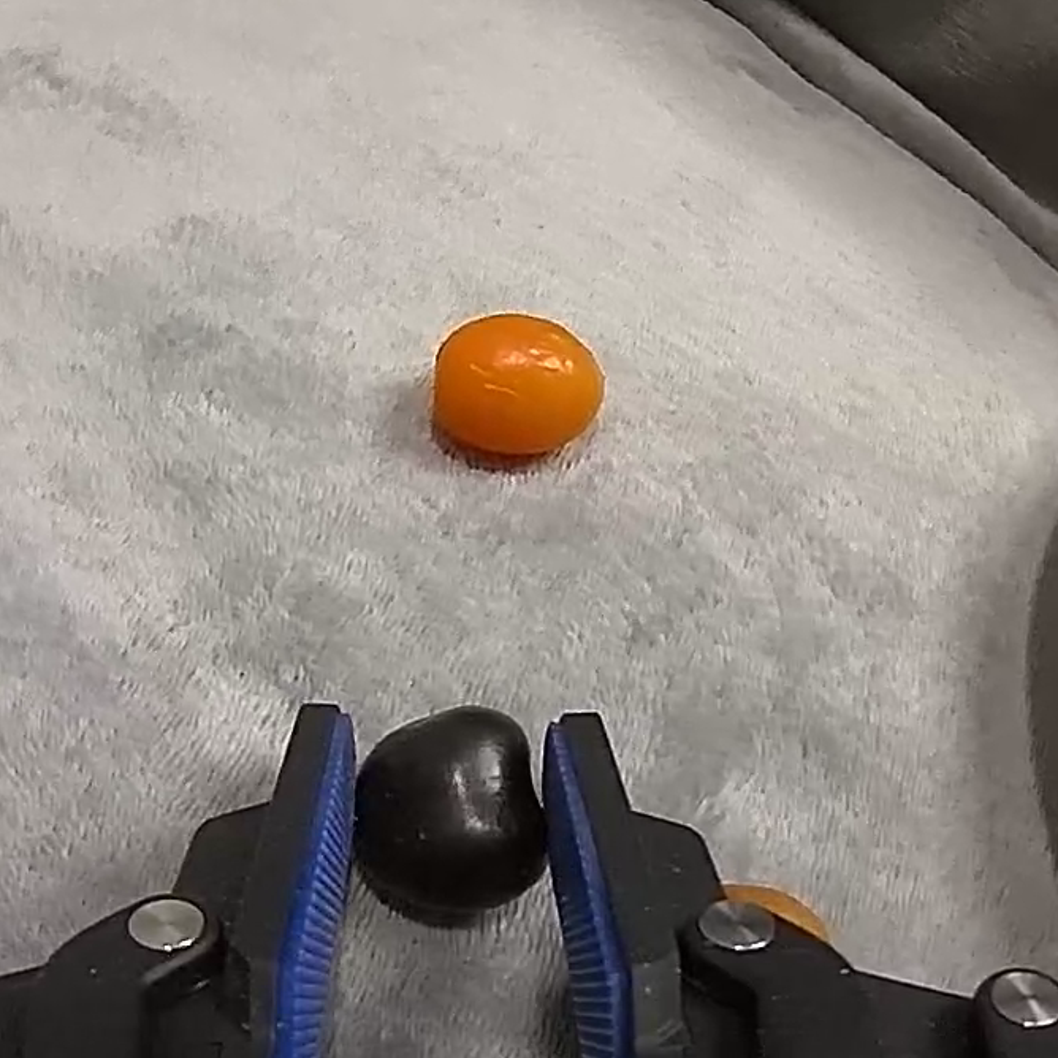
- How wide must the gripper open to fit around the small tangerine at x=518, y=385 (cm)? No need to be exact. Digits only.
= 3
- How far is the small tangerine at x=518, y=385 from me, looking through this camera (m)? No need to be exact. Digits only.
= 0.15
